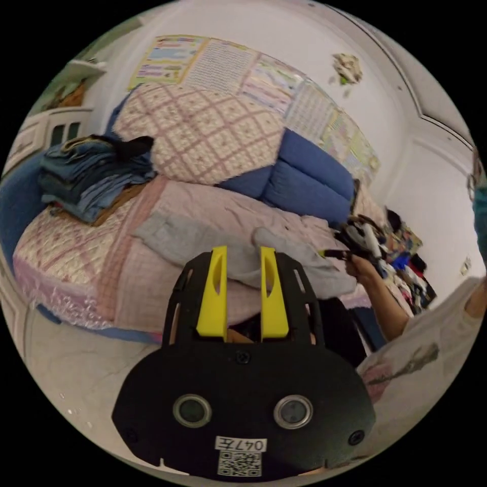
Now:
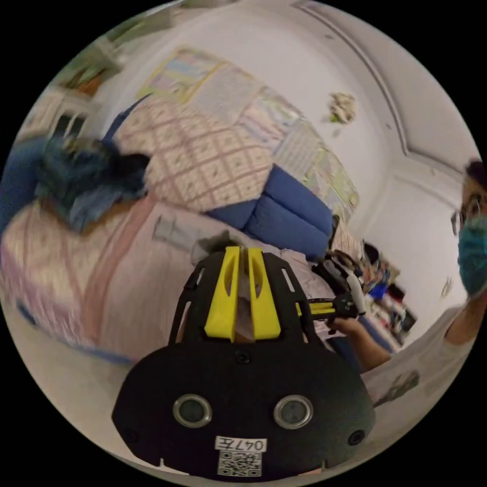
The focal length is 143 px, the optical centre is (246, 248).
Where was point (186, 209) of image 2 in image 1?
[199, 183]
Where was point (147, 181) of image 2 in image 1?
[155, 162]
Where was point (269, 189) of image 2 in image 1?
[283, 154]
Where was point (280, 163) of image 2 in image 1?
[292, 127]
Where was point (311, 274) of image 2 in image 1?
[334, 240]
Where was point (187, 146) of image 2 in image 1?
[190, 122]
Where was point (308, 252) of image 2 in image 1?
[330, 218]
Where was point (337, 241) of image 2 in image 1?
[359, 206]
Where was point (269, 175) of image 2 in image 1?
[282, 139]
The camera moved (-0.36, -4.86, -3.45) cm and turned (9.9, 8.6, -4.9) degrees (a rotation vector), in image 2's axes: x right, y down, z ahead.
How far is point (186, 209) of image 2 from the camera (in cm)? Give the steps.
In image 1: (199, 183)
Lens distortion: too large to triangulate
Estimated depth ≈ 103.2 cm
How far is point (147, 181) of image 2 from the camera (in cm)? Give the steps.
In image 1: (155, 162)
Lens distortion: too large to triangulate
Estimated depth ≈ 80.7 cm
